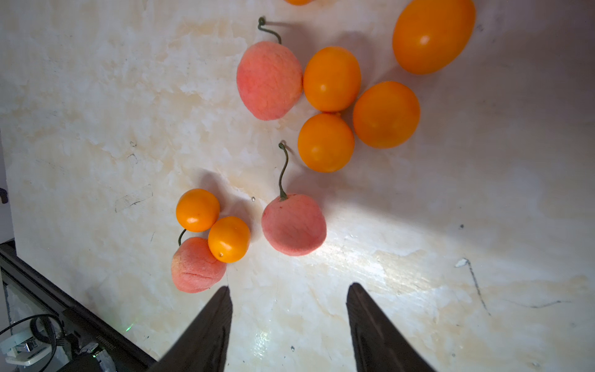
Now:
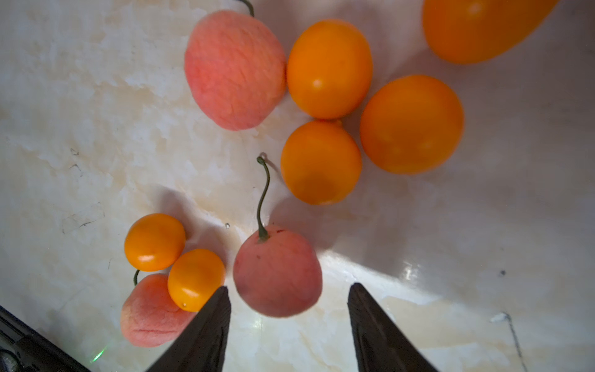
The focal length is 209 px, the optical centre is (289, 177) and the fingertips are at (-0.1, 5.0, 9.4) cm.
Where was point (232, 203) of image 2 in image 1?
[258, 180]
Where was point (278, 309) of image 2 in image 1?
[295, 242]
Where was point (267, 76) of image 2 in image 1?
[291, 82]
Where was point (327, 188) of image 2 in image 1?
[330, 159]
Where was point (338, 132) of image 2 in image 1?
[338, 121]
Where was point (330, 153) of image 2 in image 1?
[331, 133]
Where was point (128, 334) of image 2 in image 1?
[178, 276]
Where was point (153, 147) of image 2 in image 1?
[198, 138]
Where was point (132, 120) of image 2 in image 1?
[183, 118]
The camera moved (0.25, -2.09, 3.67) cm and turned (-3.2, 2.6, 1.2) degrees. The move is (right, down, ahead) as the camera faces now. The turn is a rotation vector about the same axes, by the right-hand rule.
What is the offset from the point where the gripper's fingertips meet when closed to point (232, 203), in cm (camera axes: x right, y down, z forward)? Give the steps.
Match in image 1: (258, 180)
Lens distortion: small
Corrected for the turn = (258, 180) rotated by (3.2, -2.6, -1.2) degrees = (248, 169)
Shift in y = 169 − 203 = -34 px
Pixels from centre = 169 − 177 = -8 px
Depth = (focal length × move down − pixels from centre × move ahead) / shift = (209 × (-2.09) − (-8) × 3.67) / (-34) = (-436.81 − (-29.36)) / (-34) = -407.45 / (-34) = 12.0 cm
Right of the camera = (x − centre x) × depth / focal length = (232 − 289) × 12.0 / 209 = -3.3 cm
Down from the camera = (y − centre y) × depth / focal length = (203 − 177) × 12.0 / 209 = 1.5 cm
From the fingertips = (right, down, depth) − fingertips = (-3.3, 1.5, 12.0) − (-0.1, 5.0, 9.4) = (-3.2, -3.5, 2.6) cm
Between the fingers? no
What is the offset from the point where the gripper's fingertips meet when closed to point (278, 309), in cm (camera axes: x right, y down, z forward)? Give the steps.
Match in image 1: (295, 242)
Lens distortion: small
Corrected for the turn = (295, 242) rotated by (3.2, -2.6, -1.2) degrees = (287, 229)
Shift in y = 229 − 309 = -80 px
Pixels from centre = 229 − 177 = 52 px
Depth = (focal length × move down − pixels from centre × move ahead) / shift = (209 × (-2.09) − 52 × 3.67) / (-80) = (-436.81 − 190.84) / (-80) = -627.65 / (-80) = 7.8 cm
Right of the camera ≈ -0.4 cm
Down from the camera ≈ 4.7 cm
From the fingertips = (right, down, depth) − fingertips = (-0.4, 4.7, 7.8) − (-0.1, 5.0, 9.4) = (-0.3, -0.3, -1.6) cm
Between the fingers? maybe
